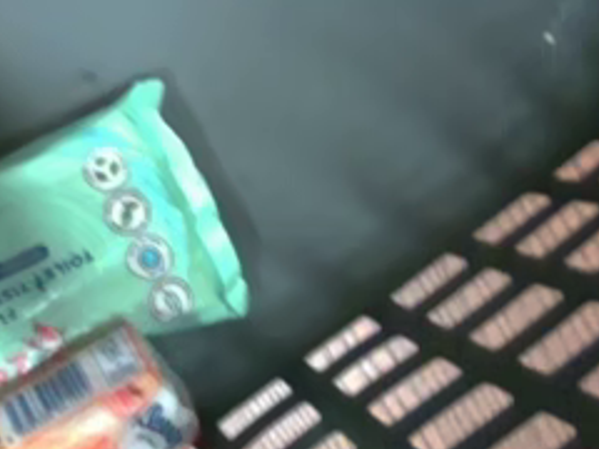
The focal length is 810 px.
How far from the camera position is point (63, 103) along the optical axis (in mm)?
265

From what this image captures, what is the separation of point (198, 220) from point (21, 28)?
84 mm

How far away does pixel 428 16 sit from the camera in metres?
0.31

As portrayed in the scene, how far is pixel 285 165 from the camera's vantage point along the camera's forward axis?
0.957 ft

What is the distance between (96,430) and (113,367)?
1.8cm

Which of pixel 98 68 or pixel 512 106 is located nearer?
pixel 98 68

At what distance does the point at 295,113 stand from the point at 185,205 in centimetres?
5.7

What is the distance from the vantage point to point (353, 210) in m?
0.30

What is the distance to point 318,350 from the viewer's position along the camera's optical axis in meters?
0.29

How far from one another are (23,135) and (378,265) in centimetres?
13.4

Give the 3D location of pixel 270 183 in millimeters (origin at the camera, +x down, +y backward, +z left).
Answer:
(-14, -290, 11)

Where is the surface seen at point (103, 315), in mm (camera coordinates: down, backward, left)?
(28, -242, 60)

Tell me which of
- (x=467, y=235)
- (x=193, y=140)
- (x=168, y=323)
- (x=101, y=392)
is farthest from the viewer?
(x=467, y=235)

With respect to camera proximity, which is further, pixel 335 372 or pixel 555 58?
pixel 555 58

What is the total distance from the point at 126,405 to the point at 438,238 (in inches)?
5.51

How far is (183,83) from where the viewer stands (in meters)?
0.28

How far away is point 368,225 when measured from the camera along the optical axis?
303 millimetres

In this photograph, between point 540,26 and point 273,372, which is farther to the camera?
point 540,26

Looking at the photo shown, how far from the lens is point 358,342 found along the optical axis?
0.28m

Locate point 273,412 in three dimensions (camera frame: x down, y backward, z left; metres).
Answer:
(0.061, -0.261, 0.009)

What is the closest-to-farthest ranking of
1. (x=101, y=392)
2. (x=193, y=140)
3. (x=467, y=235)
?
(x=101, y=392) < (x=193, y=140) < (x=467, y=235)

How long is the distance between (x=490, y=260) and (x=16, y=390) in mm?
159

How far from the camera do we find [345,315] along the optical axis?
11.65 inches
